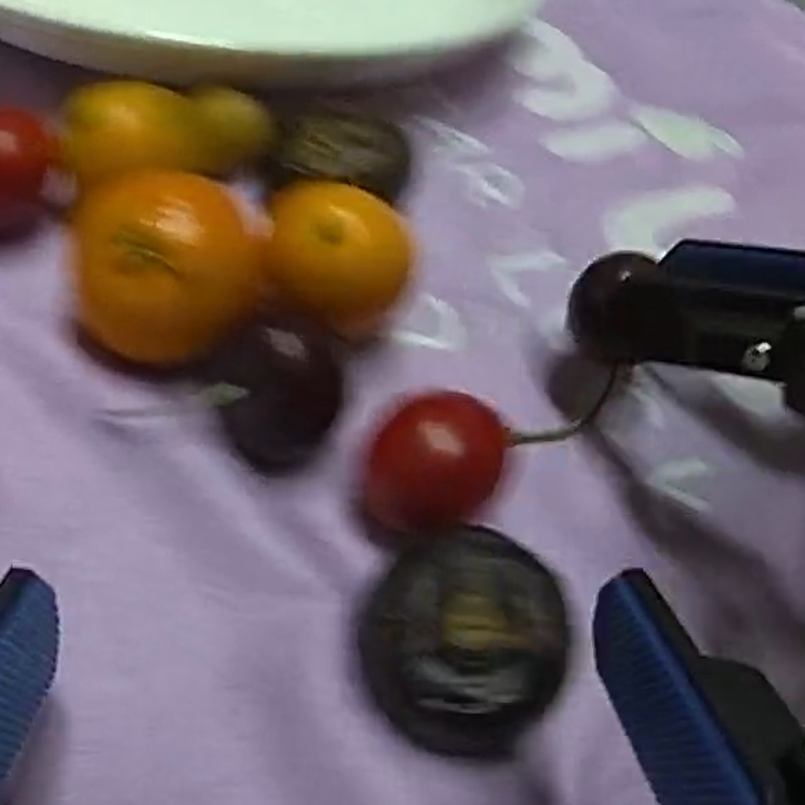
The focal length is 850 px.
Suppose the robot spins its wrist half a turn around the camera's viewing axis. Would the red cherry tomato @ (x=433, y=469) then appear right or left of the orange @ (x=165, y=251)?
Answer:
Left
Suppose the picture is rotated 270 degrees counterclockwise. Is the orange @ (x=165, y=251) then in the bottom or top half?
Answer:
Top
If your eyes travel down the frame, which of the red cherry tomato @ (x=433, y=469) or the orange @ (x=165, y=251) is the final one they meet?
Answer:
The red cherry tomato
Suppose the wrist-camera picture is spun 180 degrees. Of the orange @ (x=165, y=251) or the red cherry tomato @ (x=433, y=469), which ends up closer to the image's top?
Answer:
The red cherry tomato
